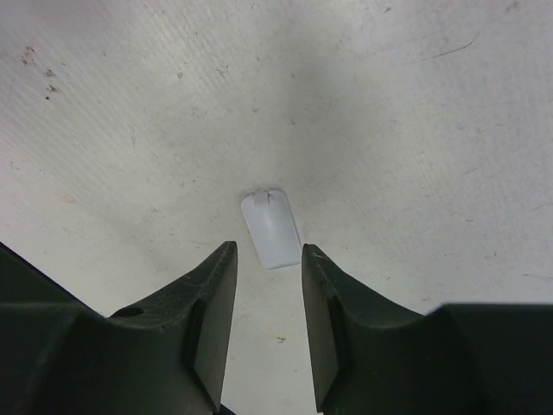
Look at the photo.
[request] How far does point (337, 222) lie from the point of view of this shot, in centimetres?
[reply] 21.1
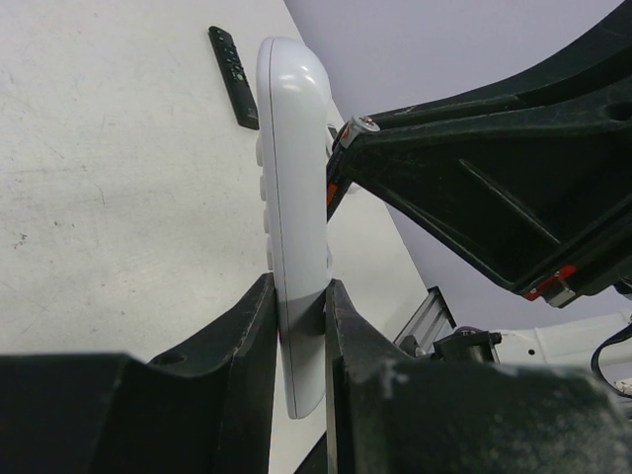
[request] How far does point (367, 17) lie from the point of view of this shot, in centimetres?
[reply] 74.6
